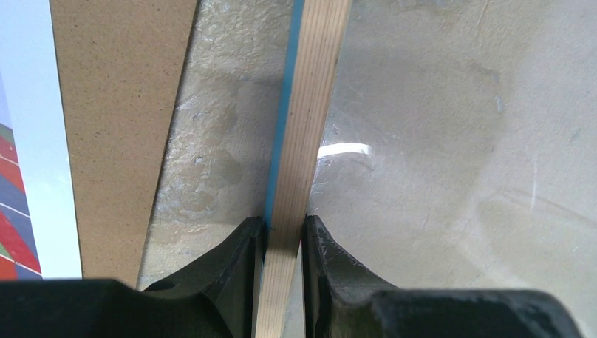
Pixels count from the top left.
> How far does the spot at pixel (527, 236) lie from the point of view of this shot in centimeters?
19.0
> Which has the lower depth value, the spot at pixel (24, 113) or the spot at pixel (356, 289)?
spot at pixel (356, 289)
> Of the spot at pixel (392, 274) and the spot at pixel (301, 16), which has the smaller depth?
spot at pixel (301, 16)
